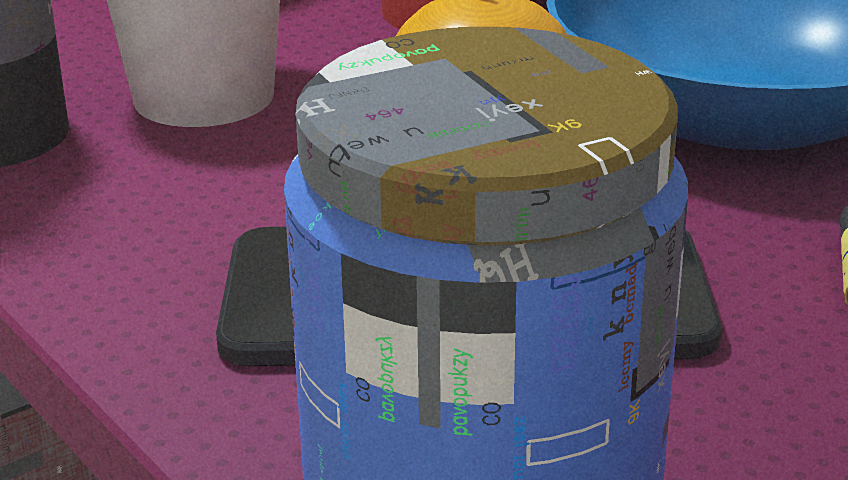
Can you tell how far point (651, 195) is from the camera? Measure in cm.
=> around 30.1 centimeters
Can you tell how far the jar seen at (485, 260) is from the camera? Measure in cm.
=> around 28.9 centimeters
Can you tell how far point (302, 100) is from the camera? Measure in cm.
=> around 31.6 centimeters
